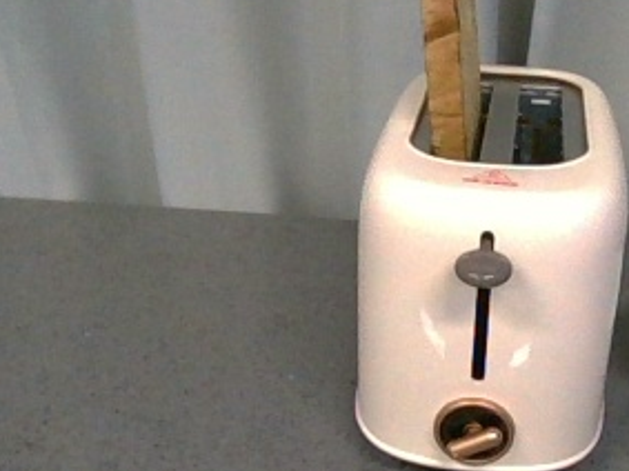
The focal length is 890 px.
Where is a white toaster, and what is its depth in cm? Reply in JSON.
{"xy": [492, 254], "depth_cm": 37.1}
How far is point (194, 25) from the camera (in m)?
0.663
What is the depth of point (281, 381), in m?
0.540
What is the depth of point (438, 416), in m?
0.427
